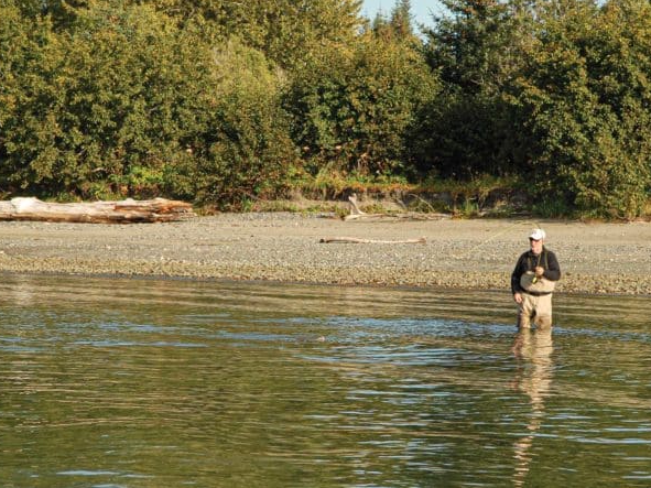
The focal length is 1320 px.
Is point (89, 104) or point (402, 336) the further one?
point (89, 104)

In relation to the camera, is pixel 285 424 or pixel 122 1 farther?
pixel 122 1

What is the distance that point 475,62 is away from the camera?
156 feet

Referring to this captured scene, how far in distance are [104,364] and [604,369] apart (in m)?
6.24

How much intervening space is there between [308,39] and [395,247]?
105ft

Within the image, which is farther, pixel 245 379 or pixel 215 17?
pixel 215 17

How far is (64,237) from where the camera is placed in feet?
124

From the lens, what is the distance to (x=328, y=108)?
44.8 metres

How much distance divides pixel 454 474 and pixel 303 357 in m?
6.83

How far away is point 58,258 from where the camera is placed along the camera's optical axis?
33409 mm

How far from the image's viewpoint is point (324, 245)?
116ft

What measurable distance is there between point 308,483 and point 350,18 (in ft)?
197

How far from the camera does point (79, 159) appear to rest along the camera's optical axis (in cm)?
4515

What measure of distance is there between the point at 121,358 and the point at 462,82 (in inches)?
1291

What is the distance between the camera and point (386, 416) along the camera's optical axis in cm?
1301

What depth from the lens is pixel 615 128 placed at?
131 ft

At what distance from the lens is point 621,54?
133ft

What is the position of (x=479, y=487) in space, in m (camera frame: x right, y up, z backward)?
(1.17, -1.85, -9.99)

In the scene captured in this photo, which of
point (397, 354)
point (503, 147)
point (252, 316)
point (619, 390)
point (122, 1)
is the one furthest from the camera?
point (122, 1)

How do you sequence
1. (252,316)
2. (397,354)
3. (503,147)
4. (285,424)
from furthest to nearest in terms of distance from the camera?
(503,147) > (252,316) > (397,354) > (285,424)

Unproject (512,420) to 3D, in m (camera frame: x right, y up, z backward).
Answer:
(1.84, -1.73, -12.94)

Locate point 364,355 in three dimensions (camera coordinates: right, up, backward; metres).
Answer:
(0.51, -1.48, -17.47)

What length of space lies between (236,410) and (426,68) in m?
34.1
